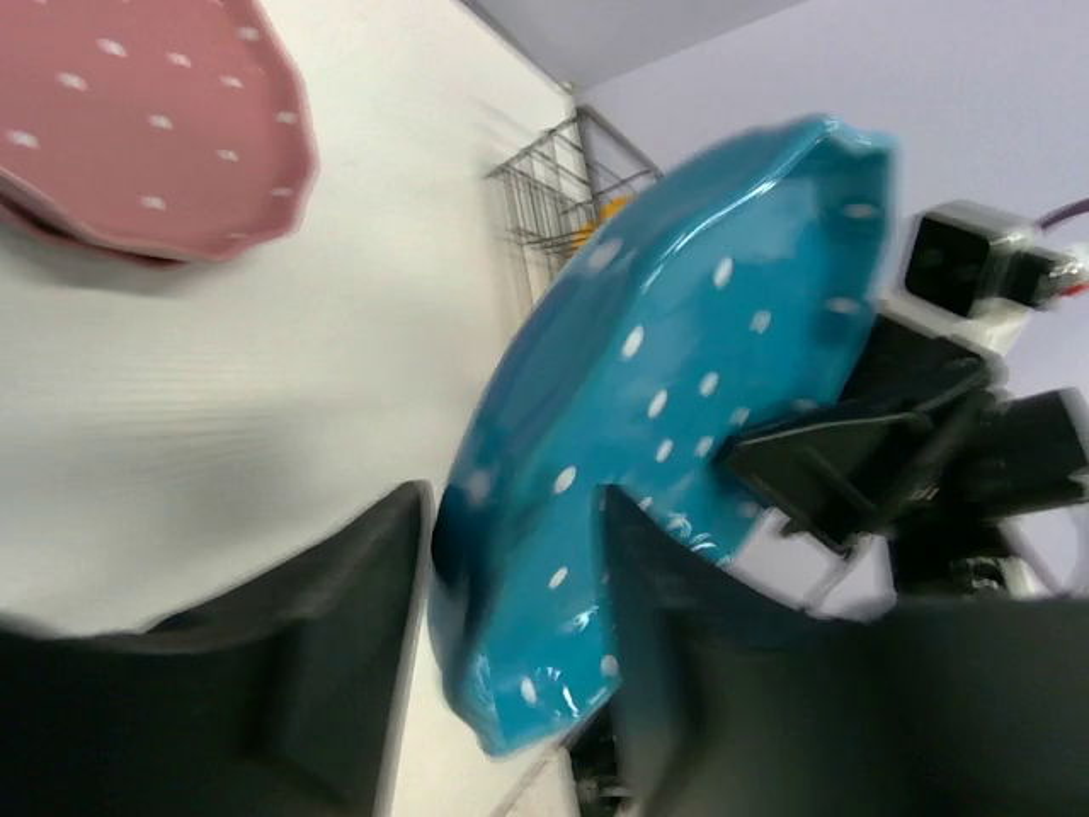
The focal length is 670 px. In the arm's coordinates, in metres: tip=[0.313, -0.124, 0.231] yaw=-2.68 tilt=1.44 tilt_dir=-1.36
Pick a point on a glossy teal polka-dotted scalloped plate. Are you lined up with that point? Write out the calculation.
Glossy teal polka-dotted scalloped plate: pixel (712, 314)
Spot straight below the gripper: (3, 572)
Gap right in the image ~ 0.047 m
Gap up in the image ~ 0.063 m
Image right, in the arm's axes = (cos(yaw), sin(yaw)) = (cos(-2.68), sin(-2.68)) = (-0.895, -0.445)
Image up, in the arm's axes = (-sin(yaw), cos(yaw)) = (0.445, -0.895)
Move = gap right * image right + gap up * image up = 0.047 * (-0.895, -0.445) + 0.063 * (0.445, -0.895) = (-0.014, -0.077) m
Goal = tip + move = (0.313, -0.124) + (-0.014, -0.077) = (0.299, -0.201) m
Length of the move = sqrt((-0.014)**2 + (-0.077)**2) = 0.078 m
Lined up (within 0.02 m)? 0.078 >= 0.02, so no
